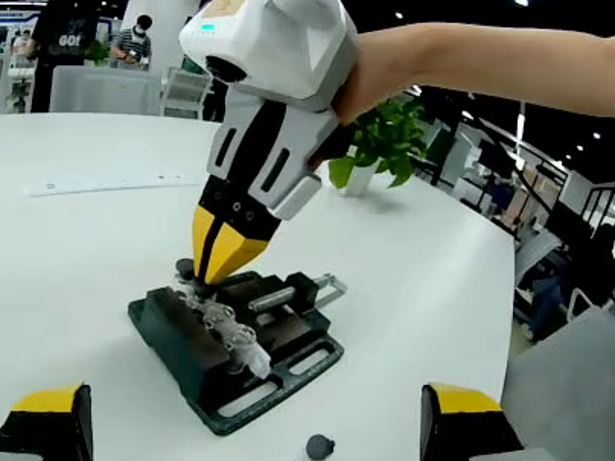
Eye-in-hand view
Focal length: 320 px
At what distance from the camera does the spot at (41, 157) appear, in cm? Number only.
42.7
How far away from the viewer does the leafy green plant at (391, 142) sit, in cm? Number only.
74.8
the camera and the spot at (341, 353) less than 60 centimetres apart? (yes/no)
Yes
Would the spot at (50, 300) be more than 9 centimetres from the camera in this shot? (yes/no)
Yes
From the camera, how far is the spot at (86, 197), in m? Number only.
0.368
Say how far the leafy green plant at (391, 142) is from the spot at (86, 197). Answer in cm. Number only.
65.9
